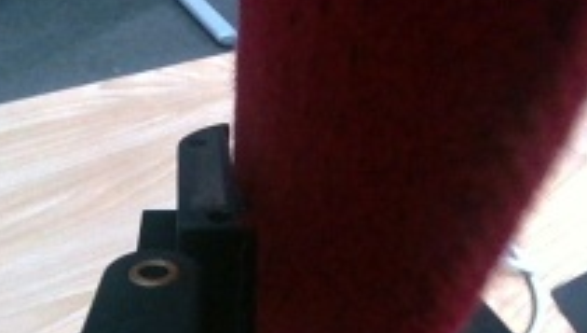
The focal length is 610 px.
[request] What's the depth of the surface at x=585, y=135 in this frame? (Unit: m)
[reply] 0.599 m.
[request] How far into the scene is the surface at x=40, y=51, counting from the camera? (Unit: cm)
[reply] About 151.5 cm.
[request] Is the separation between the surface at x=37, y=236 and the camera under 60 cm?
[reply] yep
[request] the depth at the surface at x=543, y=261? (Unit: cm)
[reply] 45.6 cm or so.
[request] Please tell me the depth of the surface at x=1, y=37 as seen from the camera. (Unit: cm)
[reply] I'd say 152.5 cm.
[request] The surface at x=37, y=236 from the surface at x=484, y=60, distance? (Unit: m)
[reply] roughly 0.359 m
